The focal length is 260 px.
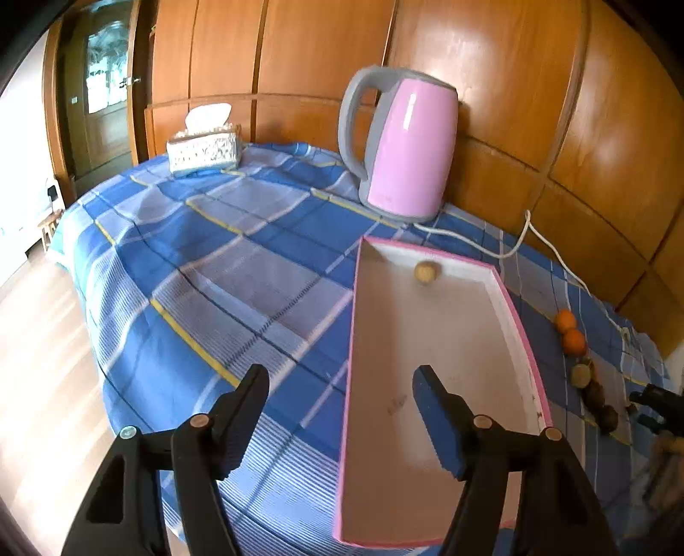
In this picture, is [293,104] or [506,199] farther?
[293,104]

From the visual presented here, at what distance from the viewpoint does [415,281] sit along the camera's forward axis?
306 millimetres

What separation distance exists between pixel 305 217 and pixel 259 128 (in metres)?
0.505

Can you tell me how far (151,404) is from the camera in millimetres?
192

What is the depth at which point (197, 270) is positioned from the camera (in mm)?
273

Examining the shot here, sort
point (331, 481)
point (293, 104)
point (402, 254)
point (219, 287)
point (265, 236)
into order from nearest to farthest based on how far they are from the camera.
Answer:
point (331, 481) → point (219, 287) → point (402, 254) → point (265, 236) → point (293, 104)

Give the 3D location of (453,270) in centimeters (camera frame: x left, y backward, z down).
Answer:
(-15.1, -32.2, -3.5)

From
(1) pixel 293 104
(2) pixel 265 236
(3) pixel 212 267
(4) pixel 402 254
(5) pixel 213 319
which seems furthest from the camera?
(1) pixel 293 104

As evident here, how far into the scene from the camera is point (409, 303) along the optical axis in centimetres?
27.8

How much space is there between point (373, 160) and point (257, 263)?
236 mm

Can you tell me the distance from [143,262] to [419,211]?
1.358 ft

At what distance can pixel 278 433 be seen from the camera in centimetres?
17.0

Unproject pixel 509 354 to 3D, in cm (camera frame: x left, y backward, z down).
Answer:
(-19.0, -24.4, 6.4)

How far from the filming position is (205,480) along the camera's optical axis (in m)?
0.048

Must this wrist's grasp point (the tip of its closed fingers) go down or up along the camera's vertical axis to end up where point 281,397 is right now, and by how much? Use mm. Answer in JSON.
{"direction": "down", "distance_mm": 42}

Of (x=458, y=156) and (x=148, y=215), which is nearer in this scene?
(x=148, y=215)

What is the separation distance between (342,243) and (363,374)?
0.631 ft

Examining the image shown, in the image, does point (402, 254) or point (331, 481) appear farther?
point (402, 254)

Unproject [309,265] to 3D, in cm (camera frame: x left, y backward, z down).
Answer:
(3.6, -30.8, -3.8)

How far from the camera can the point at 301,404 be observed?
18.8 cm

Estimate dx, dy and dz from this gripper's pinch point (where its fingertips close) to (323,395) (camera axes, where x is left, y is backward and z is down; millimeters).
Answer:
(12, -65, 42)

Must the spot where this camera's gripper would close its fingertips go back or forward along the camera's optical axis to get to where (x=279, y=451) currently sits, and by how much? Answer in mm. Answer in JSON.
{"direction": "forward", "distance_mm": 32}

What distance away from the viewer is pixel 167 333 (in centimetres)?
20.9

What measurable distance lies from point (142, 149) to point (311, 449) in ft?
6.870

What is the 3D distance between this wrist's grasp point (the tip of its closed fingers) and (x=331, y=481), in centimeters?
9.7

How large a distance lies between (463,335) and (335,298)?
5.62 inches

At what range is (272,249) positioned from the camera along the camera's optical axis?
0.322m
